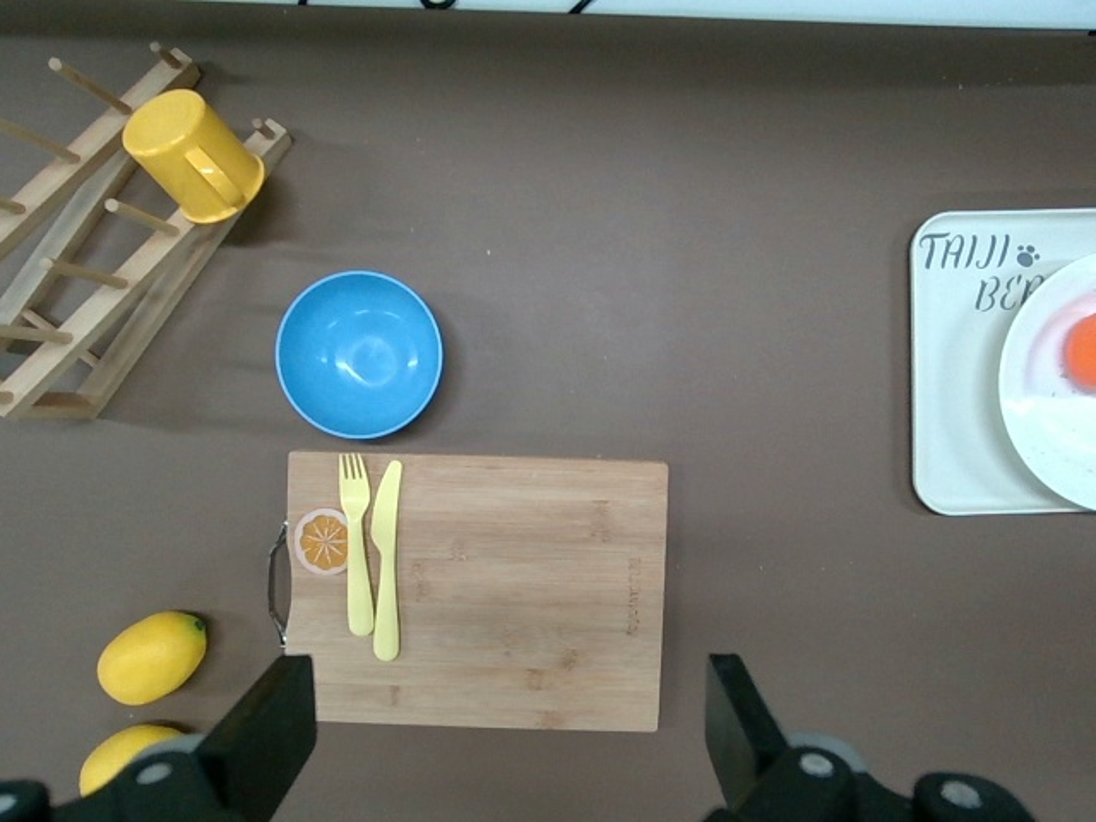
Suppose the plate at x=1048, y=411 gets bumped leftward in the photo. Does that move it toward the centre? Yes.
Measured horizontally, which side edge of the photo is a shorter distance from the orange at x=321, y=530: left or right? Left.
The blue bowl at x=360, y=338 is smaller than the orange at x=321, y=530 in real life: true or false? False.
